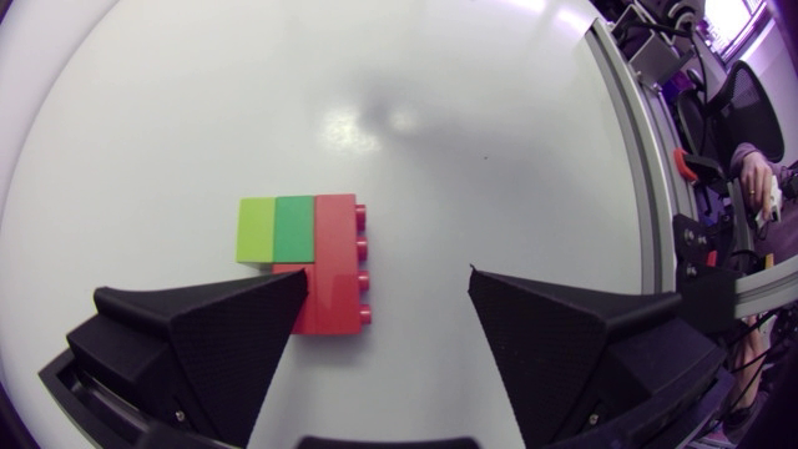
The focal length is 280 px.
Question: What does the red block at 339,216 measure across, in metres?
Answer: 0.019 metres

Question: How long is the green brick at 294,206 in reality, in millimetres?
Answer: 30 millimetres

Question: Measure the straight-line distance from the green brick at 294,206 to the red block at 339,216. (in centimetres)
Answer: 2.2 centimetres

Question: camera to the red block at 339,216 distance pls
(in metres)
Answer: 0.128 metres

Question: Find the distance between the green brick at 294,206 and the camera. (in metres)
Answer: 0.127 metres

